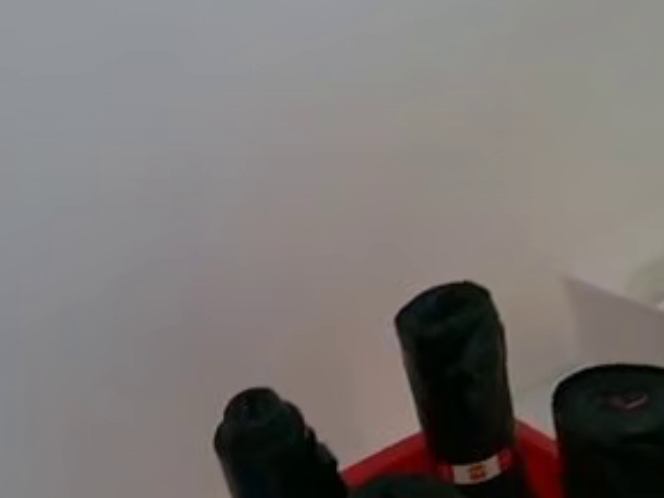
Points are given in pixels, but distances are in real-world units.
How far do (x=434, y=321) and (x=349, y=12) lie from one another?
0.654ft

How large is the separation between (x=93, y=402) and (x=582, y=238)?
332 millimetres

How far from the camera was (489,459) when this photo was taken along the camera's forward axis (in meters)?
0.389

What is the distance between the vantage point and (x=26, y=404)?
45.6 centimetres

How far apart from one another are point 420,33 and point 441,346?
219mm

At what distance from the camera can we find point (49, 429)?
18.27 inches

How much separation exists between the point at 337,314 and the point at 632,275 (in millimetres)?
179

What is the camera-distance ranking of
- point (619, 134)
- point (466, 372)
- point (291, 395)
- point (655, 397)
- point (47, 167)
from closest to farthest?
point (655, 397)
point (466, 372)
point (47, 167)
point (291, 395)
point (619, 134)

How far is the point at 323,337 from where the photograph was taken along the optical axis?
1.739 ft

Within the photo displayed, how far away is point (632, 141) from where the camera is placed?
0.607 m

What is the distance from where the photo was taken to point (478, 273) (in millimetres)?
572

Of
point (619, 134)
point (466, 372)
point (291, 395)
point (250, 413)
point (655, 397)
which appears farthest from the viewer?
point (619, 134)

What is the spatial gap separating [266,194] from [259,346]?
0.086 meters

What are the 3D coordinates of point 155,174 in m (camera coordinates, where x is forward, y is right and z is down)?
(0.463, -0.089, -0.037)

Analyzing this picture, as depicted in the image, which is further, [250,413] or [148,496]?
[148,496]

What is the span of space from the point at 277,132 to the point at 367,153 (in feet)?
0.185

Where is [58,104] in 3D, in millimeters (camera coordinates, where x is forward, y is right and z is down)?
(435, -130, -68)

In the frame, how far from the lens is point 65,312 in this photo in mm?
456

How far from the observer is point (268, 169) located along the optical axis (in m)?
0.491

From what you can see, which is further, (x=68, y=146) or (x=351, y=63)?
(x=351, y=63)

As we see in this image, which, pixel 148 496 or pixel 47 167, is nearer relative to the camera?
pixel 47 167

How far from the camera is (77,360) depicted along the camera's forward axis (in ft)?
1.522

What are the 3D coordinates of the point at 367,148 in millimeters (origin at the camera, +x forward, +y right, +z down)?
(517, 20, -55)
